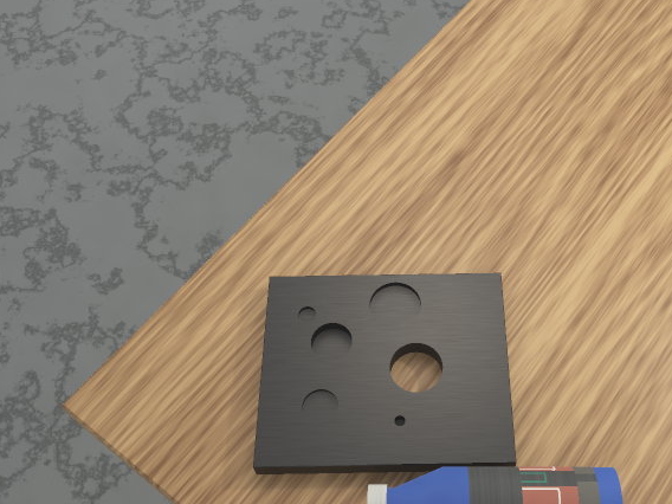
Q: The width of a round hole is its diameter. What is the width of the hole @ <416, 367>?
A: 41 millimeters.
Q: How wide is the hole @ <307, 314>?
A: 14 millimeters.
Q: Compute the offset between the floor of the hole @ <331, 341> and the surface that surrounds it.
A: 10 millimeters.
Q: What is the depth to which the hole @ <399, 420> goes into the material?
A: 8 millimeters.
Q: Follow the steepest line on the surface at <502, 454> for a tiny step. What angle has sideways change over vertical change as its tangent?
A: 90 deg.
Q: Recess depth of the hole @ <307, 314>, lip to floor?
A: 4 millimeters.
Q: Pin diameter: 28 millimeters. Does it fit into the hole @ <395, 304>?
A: Yes.
